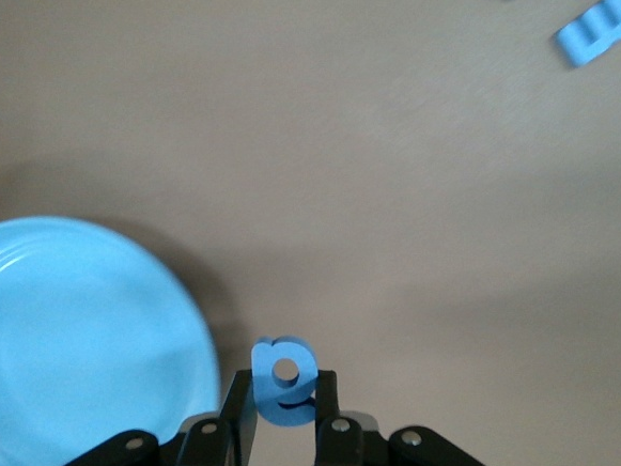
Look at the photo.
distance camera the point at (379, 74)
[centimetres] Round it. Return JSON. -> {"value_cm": 24}
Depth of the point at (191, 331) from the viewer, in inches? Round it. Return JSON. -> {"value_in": 9}
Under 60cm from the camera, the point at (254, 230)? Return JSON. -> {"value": true}
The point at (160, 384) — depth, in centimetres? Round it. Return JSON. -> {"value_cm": 25}
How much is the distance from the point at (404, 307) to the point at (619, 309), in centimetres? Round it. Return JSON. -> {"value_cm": 13}
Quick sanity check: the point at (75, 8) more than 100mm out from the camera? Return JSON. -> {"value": true}
